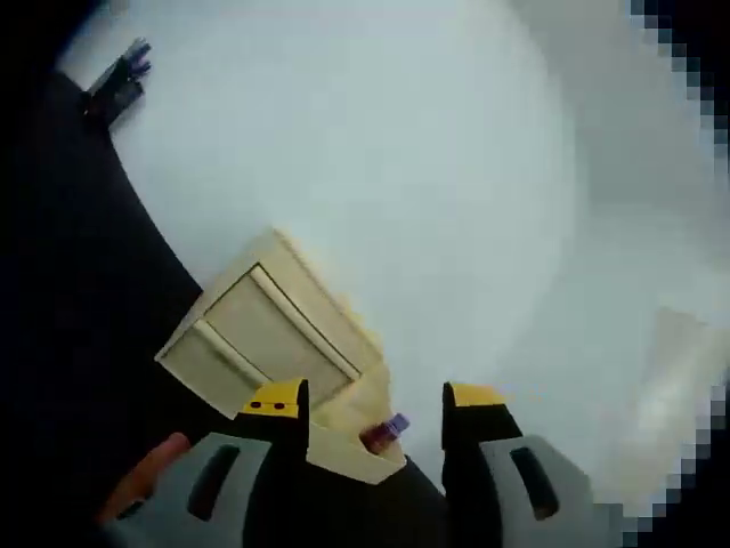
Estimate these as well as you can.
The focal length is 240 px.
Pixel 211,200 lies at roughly 29.0 centimeters from the camera.
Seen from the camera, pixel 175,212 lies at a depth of 26.7 centimeters.
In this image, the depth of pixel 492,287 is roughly 57.9 centimeters.
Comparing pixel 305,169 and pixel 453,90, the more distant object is pixel 453,90.
